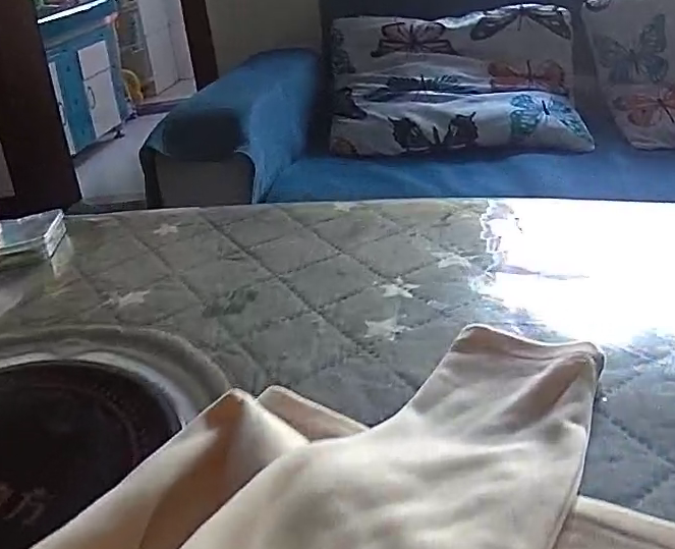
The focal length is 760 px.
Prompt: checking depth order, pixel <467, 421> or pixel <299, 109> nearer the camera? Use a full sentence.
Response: Of the two, pixel <467, 421> and pixel <299, 109>, the one nearest the camera is pixel <467, 421>.

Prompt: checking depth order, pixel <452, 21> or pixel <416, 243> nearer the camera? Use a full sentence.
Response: Of the two, pixel <452, 21> and pixel <416, 243>, the one nearest the camera is pixel <416, 243>.

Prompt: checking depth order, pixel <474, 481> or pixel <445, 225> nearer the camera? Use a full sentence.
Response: Of the two, pixel <474, 481> and pixel <445, 225>, the one nearest the camera is pixel <474, 481>.

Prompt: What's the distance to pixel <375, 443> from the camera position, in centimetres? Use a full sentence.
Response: Pixel <375, 443> is at a depth of 29.2 cm.

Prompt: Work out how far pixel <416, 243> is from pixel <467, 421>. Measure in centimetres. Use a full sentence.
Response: The distance separating pixel <416, 243> and pixel <467, 421> is roughly 19.8 cm.

